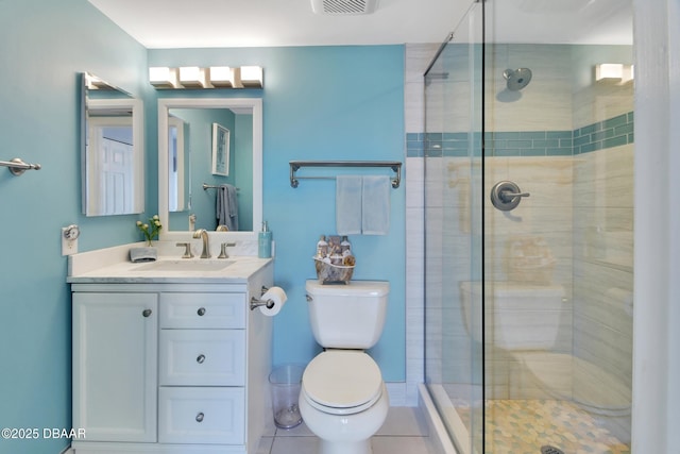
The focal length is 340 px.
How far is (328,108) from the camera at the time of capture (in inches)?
79.8

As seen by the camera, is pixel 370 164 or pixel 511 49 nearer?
pixel 511 49

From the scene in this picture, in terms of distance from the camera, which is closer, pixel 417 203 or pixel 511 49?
pixel 511 49

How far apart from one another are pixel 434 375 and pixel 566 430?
643mm

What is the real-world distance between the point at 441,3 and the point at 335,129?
820 mm

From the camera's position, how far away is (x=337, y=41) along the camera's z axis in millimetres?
1983

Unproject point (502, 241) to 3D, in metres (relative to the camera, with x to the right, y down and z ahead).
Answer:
(0.69, 0.06, 1.42)

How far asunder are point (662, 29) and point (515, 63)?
126 cm

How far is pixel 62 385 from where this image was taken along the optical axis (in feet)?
4.78

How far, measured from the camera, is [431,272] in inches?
76.3

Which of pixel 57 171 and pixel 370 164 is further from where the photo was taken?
pixel 370 164

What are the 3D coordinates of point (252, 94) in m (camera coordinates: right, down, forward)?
(-0.53, -0.81, 2.04)

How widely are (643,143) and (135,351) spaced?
177 centimetres

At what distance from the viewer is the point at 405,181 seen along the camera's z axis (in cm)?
202

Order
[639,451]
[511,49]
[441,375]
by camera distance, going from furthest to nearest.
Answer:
1. [441,375]
2. [511,49]
3. [639,451]

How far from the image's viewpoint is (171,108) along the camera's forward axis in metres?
2.06

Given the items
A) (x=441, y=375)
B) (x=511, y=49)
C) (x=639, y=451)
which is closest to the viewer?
(x=639, y=451)

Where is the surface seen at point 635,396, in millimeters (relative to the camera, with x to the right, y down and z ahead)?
(295, 168, 334)

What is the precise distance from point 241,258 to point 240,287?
0.54 meters

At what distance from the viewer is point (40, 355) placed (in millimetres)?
1358

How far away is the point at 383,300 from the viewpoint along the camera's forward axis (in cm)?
179

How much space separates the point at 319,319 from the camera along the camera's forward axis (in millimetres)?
1798

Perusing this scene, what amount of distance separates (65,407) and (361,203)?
1685mm
